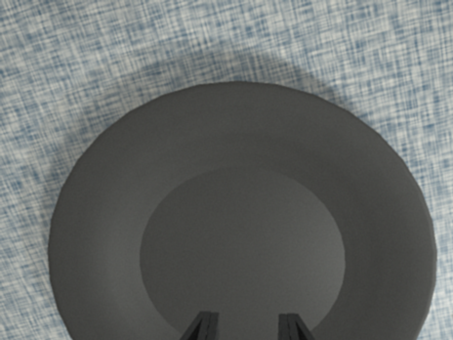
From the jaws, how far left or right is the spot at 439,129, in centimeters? 11 cm right, approximately.
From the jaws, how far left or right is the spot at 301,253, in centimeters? 3 cm right, approximately.
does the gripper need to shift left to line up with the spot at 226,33 yes
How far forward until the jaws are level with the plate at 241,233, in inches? Still 5 in.
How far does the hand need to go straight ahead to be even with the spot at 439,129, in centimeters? Approx. 13 cm.
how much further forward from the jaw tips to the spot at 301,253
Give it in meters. 0.13 m ahead.
